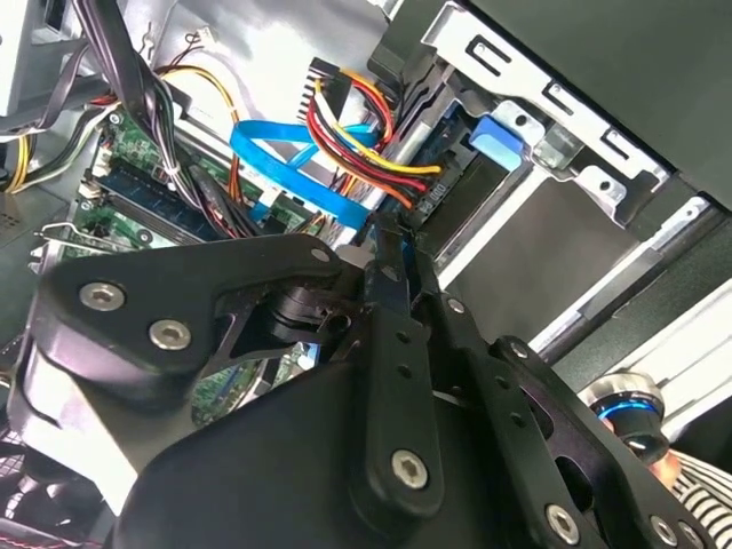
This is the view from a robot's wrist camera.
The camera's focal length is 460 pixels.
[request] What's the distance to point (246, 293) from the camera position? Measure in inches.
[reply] It's 3.6in away.
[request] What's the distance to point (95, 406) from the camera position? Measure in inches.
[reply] It's 2.5in away.
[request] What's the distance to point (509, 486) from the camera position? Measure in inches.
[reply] It's 2.7in away.
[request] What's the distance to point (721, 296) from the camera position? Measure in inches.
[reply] It's 13.6in away.
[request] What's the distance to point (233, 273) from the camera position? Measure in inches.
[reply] It's 3.5in away.
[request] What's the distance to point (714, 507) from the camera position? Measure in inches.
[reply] It's 22.9in away.
